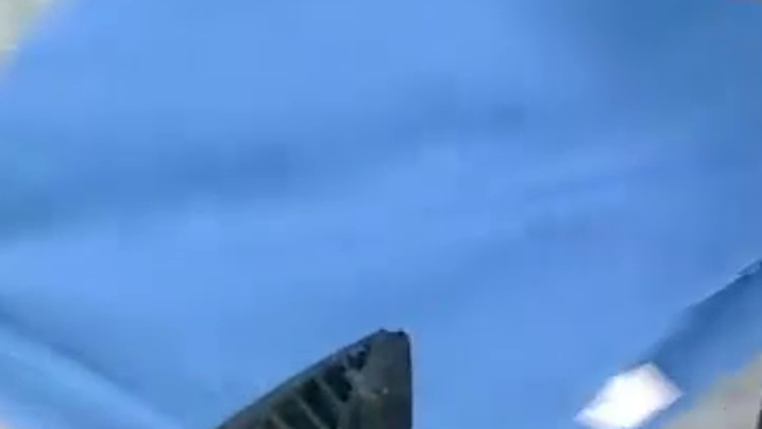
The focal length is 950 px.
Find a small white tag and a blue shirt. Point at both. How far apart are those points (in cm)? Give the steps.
Small white tag: at (630, 400), depth ≈ 22.0 cm
Blue shirt: at (391, 123), depth ≈ 20.9 cm
Gap in the image plane ≈ 8.3 cm
Depth gap = 22.0 - 20.9 = 1.1 cm
Straight-line distance = sqrt(gap in the image plane^2 + depth gap^2) = sqrt(8.3^2 + 1.1^2) = 8.4 cm
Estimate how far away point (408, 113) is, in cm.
20.8
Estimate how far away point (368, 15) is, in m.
0.204
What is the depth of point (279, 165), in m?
0.211
